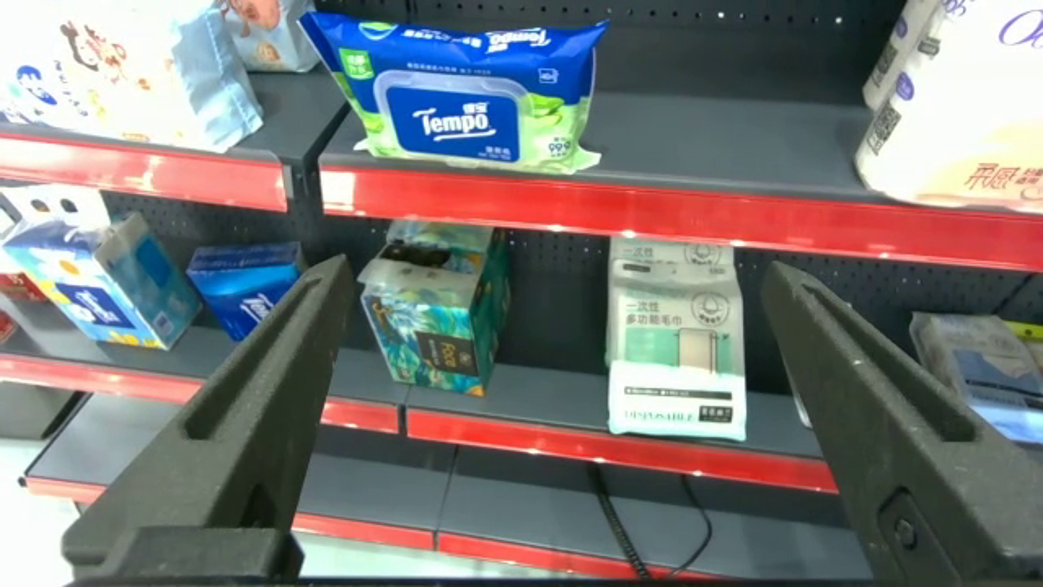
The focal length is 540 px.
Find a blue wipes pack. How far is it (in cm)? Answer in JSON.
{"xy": [245, 276], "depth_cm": 67.8}
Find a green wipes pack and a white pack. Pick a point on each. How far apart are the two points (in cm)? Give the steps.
Green wipes pack: pixel (468, 100), depth ~ 35.4 cm
White pack: pixel (675, 302), depth ~ 69.1 cm
Gap across the image ~ 26.7 cm
Depth gap = 69.1 - 35.4 = 33.7 cm
Straight-line distance = sqrt(gap across the image**2 + depth gap**2) = sqrt(26.7**2 + 33.7**2) = 43.0 cm
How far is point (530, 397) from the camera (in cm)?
70.6
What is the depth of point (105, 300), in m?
0.686
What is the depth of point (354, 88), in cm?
36.9
